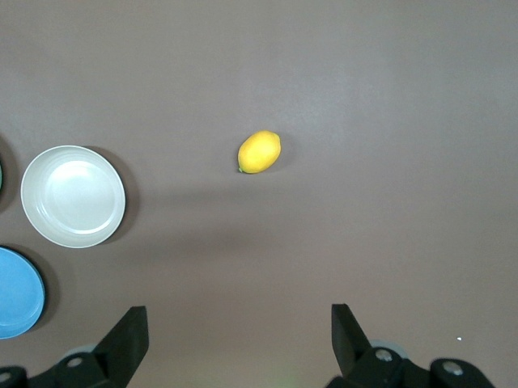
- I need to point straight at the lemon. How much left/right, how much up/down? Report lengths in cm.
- Right 1.3 centimeters, up 9.1 centimeters
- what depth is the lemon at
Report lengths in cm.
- Around 53.7 centimeters
